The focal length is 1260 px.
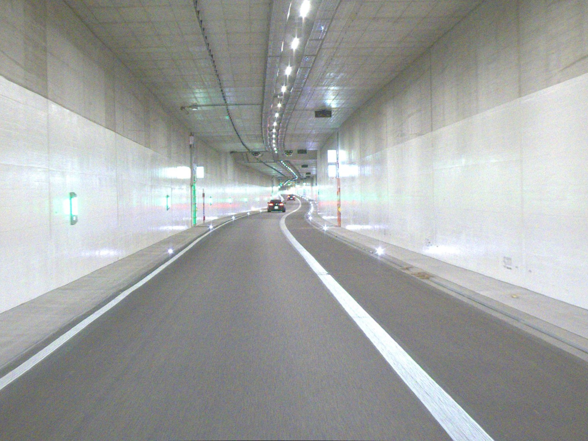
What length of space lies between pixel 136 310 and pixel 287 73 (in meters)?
18.7

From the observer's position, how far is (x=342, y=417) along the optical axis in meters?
8.57

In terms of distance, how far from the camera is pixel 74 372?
423 inches

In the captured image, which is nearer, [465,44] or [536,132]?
[536,132]

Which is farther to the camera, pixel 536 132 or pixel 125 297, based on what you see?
pixel 536 132

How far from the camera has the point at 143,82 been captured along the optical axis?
34075 mm

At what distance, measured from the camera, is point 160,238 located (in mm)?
38667

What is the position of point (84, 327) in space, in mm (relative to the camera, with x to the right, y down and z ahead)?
(-2381, 1207, 14291)

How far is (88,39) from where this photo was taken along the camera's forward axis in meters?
23.7

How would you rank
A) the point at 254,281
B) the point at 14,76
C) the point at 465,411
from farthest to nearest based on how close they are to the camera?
the point at 254,281, the point at 14,76, the point at 465,411

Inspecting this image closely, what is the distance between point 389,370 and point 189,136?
44.8 metres

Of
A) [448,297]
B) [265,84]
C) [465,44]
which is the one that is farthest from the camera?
[265,84]

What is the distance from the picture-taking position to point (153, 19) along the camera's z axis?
80.1 ft

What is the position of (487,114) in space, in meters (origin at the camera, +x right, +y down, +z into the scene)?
(3.68, -2.00, 24.06)

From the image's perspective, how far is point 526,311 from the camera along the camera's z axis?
16.2 meters

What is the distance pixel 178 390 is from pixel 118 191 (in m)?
18.4

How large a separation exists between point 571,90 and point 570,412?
917 centimetres

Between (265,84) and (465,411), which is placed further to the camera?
(265,84)

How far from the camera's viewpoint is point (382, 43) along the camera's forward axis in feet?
96.5

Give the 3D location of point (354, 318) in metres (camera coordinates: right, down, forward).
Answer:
(0.75, 1.21, 15.66)

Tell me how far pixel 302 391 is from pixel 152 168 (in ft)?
88.1

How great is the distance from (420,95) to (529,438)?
1061 inches

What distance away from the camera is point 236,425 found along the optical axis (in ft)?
27.4
